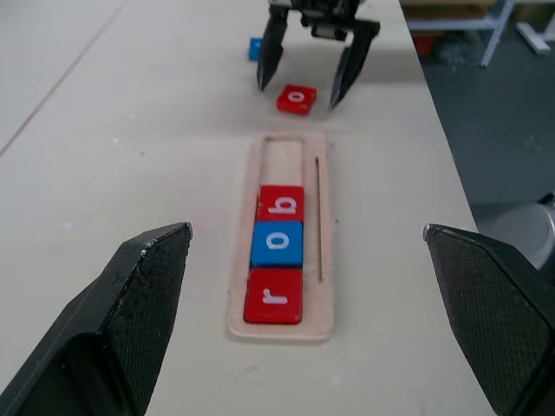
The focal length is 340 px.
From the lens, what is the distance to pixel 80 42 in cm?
38.8

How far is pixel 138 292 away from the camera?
0.069 m

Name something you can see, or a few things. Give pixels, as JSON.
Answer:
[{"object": "blue block", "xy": [253, 48]}]

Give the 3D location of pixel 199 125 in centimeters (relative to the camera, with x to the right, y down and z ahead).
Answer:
(-6.6, -7.4, 29.1)

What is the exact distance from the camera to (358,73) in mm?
285

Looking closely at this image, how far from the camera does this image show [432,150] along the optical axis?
26.6 centimetres

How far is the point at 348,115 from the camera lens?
0.972 ft

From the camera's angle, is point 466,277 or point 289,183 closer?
point 466,277

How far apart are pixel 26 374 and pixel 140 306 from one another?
0.021 meters

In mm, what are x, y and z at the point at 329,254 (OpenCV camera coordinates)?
(32, 26, 207)

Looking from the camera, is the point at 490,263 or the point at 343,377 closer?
the point at 490,263

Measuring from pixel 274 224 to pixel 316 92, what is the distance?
5.92 inches

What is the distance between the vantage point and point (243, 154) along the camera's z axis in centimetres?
26.7

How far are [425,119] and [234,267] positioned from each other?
0.209 meters

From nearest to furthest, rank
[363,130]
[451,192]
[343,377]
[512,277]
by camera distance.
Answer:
[512,277] < [343,377] < [451,192] < [363,130]

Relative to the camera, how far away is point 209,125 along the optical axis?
29.1 cm

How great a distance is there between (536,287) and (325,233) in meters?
0.153

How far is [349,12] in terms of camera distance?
28.0 cm
